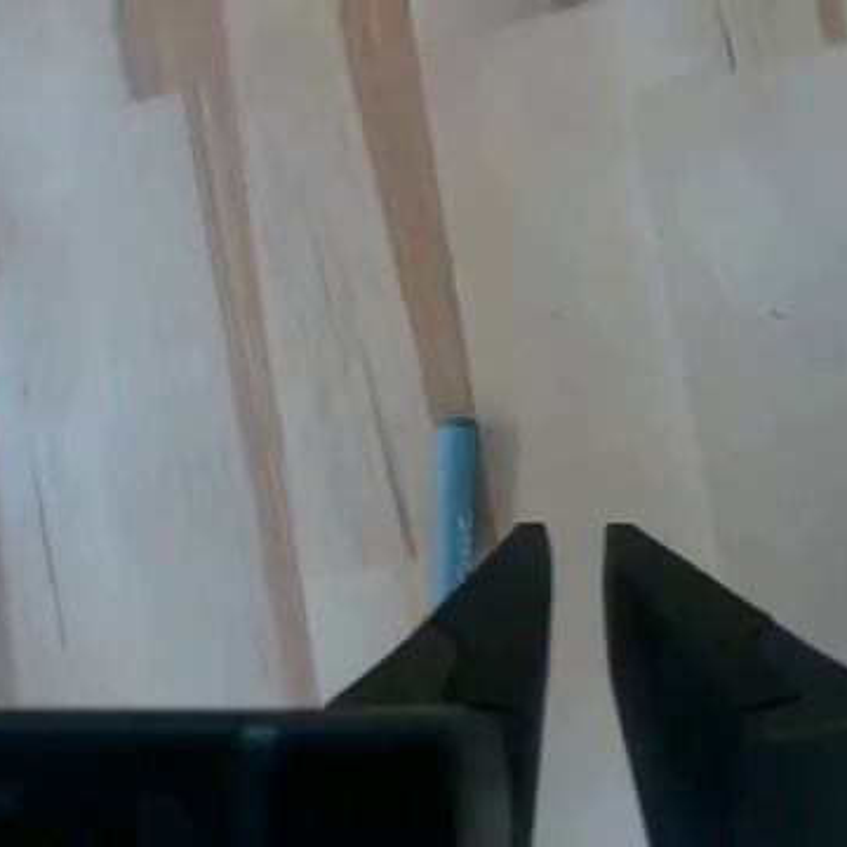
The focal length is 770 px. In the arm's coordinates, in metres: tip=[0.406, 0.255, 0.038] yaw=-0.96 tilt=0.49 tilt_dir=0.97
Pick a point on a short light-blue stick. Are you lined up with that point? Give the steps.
Short light-blue stick: at (457, 499)
Where the gripper would land: (611, 547)
Error right in the picture ≈ -0.031 m
Error up in the picture ≈ 0.010 m
Picture right, in the arm's axes = (cos(yaw), sin(yaw)) = (cos(-0.96), sin(-0.96)) = (0.574, -0.819)
Picture up, in the arm's axes = (-sin(yaw), cos(yaw)) = (0.819, 0.574)
Move = error right * picture right + error up * picture up = -0.031 * (0.574, -0.819) + 0.010 * (0.819, 0.574) = (-0.010, 0.031) m
New position = tip + move = (0.406, 0.255) + (-0.010, 0.031) = (0.396, 0.286) m
Length of the move = sqrt((-0.010)^2 + 0.031^2) = 0.033 m
Lined up (within 0.02 m)? 0.033 >= 0.02, so no
